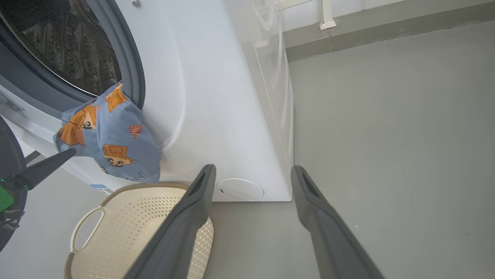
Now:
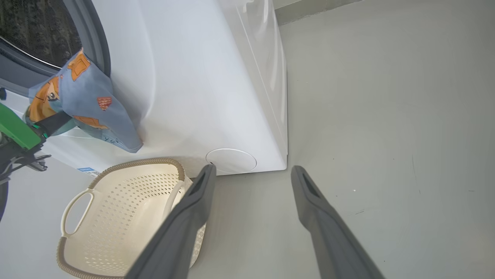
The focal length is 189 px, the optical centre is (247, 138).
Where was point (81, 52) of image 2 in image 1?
[118, 87]
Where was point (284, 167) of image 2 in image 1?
[290, 199]
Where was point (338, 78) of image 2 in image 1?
[342, 115]
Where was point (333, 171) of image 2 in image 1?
[336, 205]
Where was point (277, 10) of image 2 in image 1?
[287, 49]
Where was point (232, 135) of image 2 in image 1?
[244, 167]
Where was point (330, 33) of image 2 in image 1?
[335, 72]
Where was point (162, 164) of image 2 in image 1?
[175, 188]
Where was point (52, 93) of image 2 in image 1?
[88, 122]
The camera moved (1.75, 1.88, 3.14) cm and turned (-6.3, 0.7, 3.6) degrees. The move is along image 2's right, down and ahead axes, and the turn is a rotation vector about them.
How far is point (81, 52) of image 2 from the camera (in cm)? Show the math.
In image 1: (118, 87)
Lens distortion: too large to triangulate
Estimated depth ≈ 23.7 cm
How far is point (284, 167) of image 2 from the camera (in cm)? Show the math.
In image 1: (290, 199)
Lens distortion: small
Without the rotation = (290, 199) rotated by (6.3, -0.7, -3.6) degrees = (289, 174)
Shift in y = 174 − 167 = 7 px, too small to triangulate
Estimated depth ≈ 39.3 cm
